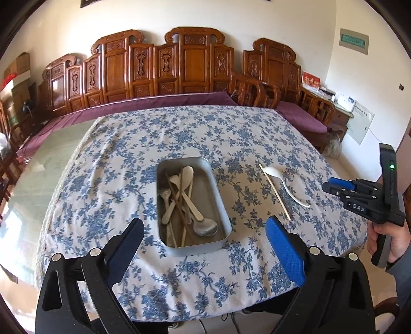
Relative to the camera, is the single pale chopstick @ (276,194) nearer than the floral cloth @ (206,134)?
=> Yes
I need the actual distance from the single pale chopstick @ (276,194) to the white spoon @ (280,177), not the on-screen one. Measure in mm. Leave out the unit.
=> 49
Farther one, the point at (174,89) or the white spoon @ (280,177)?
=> point at (174,89)
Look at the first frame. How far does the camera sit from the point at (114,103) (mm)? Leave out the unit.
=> 1094
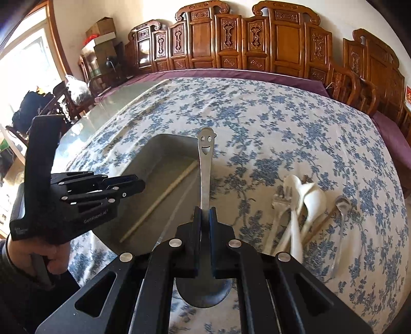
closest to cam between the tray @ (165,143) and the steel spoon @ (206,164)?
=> steel spoon
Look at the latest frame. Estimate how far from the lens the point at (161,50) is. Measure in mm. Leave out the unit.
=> 1189
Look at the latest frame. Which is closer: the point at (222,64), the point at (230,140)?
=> point at (230,140)
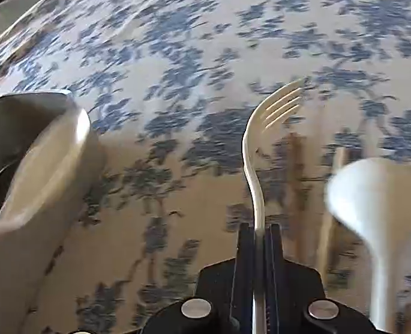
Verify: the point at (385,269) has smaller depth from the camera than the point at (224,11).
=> Yes
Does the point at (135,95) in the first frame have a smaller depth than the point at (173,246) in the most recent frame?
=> No
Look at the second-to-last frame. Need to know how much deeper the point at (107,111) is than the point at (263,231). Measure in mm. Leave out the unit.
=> 382
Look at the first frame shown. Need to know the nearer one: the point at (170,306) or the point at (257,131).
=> point at (170,306)
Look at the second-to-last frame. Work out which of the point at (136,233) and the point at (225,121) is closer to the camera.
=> point at (136,233)
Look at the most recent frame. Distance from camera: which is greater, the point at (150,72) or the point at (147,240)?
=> point at (150,72)
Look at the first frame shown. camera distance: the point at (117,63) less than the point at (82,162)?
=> No
